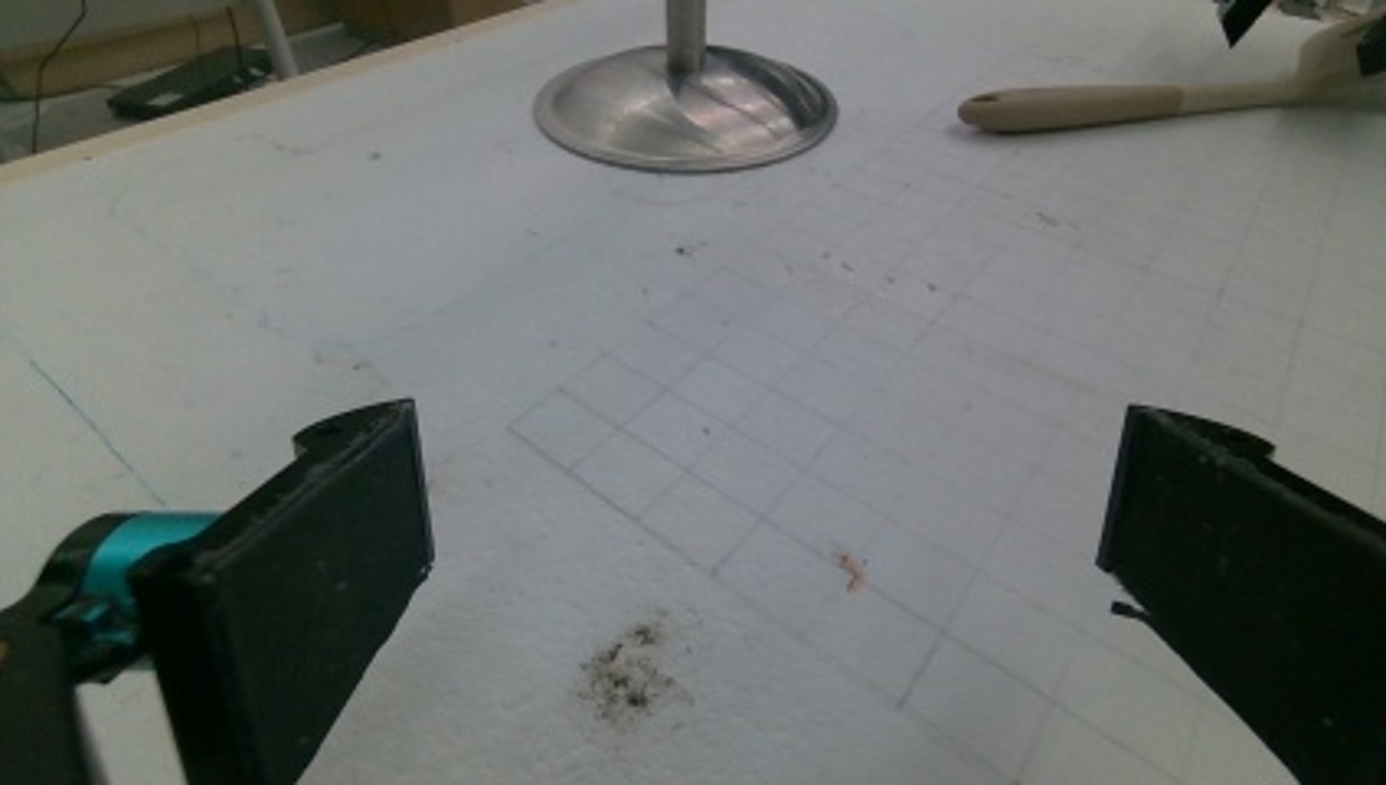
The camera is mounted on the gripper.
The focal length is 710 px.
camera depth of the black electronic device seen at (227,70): 181.9 centimeters
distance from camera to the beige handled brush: 38.8 centimeters
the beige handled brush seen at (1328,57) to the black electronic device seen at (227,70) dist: 221.1 centimeters
